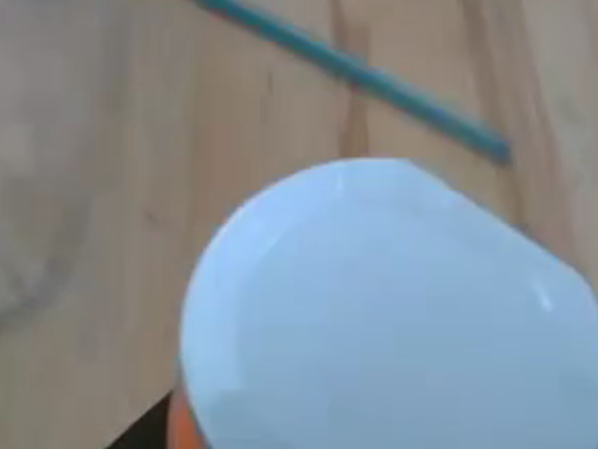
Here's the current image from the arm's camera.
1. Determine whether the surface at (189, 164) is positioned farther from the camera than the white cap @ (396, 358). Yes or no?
Yes
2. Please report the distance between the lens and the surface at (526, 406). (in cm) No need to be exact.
5 cm
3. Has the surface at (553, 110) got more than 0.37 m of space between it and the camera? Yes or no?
No
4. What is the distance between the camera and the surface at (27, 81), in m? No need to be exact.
0.23 m
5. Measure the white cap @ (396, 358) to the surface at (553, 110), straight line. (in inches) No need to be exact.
8 in
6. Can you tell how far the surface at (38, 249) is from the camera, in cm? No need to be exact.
19 cm
